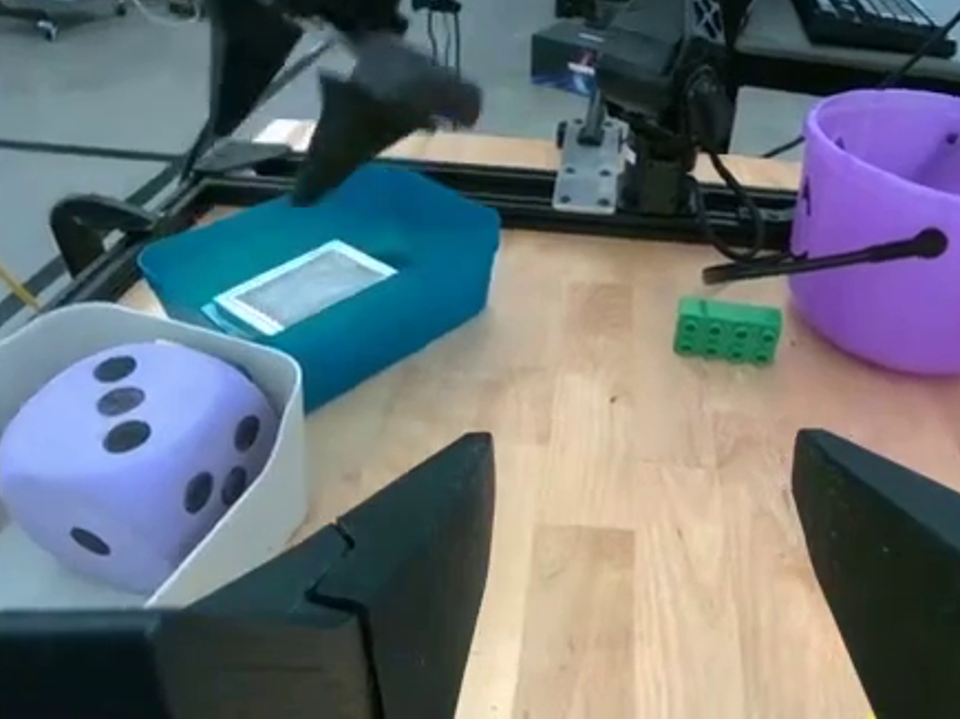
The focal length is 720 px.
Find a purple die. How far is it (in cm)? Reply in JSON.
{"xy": [137, 442], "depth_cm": 27.3}
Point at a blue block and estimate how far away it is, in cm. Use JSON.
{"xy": [398, 215], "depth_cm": 52.2}
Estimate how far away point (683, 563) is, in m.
0.339
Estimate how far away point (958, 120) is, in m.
0.490
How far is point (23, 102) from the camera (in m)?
2.891
